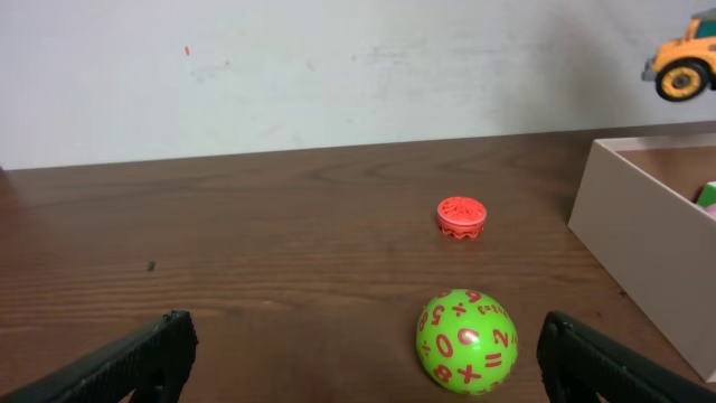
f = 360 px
Prompt: Towing the orange disc and the green ball away from the lens together, is the green ball the trailing one?
Response: yes

Prompt: If the camera may only move in a straight line, which of the green ball or the orange disc is the shorter trip to bump?
Response: the green ball

